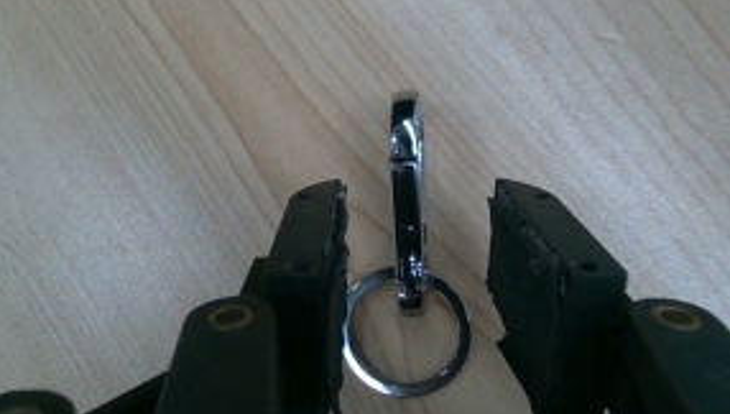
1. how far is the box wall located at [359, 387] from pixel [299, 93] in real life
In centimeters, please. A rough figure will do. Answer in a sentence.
I don't see any box wall in this image.
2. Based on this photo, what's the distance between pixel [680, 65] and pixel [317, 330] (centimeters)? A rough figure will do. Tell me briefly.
Best guess: 11 cm.
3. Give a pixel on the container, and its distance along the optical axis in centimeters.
This photo doesn't show any container.
